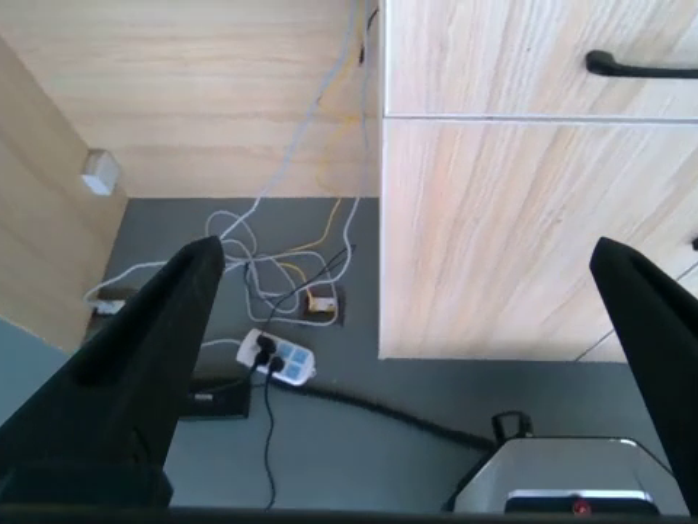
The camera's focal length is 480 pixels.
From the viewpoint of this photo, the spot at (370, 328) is 43.8 inches away.
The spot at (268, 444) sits 40.1 inches from the camera.
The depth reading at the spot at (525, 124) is 17.2 inches.
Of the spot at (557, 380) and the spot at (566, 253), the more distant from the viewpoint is the spot at (557, 380).
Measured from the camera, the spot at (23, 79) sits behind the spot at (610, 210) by 16.7 inches.
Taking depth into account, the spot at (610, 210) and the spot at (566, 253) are 4.1 inches apart.
